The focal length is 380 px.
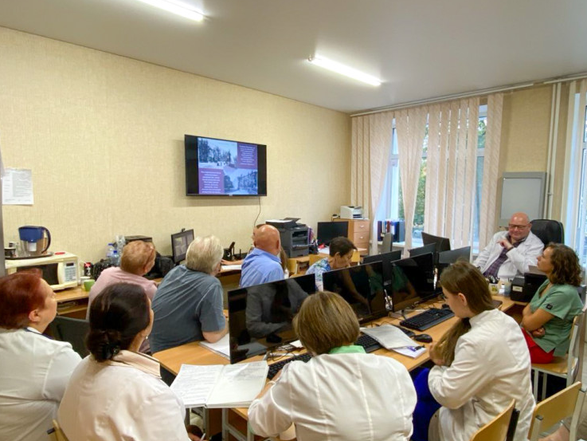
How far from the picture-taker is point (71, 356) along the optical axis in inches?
60.3

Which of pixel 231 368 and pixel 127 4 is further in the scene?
pixel 127 4

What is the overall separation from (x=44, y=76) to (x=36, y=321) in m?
2.68

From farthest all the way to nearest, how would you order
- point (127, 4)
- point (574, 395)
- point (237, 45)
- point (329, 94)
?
point (329, 94) > point (237, 45) > point (127, 4) > point (574, 395)

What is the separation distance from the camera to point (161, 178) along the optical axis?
164 inches

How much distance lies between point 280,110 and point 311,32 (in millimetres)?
2170

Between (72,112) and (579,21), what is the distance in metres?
4.30

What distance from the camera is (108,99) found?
375 centimetres

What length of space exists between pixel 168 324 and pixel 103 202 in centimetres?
208

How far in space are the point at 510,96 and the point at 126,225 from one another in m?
4.74

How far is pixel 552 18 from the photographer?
277 centimetres

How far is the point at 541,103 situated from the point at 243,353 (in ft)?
14.8

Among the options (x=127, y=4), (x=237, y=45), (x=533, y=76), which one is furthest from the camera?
(x=533, y=76)

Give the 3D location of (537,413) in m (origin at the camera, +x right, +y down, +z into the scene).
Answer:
(0.95, 0.75, 1.41)

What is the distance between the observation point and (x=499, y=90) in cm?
454

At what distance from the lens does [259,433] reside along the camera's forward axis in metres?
1.36

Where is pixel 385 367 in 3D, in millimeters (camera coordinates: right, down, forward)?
(319, 502, 1270)

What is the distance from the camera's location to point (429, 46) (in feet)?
11.1

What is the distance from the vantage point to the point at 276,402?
129 centimetres

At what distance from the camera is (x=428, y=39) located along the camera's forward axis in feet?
10.6

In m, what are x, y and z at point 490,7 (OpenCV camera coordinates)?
(1.42, -1.53, 2.65)

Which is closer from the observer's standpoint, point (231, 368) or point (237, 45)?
point (231, 368)

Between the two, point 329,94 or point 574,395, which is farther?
point 329,94
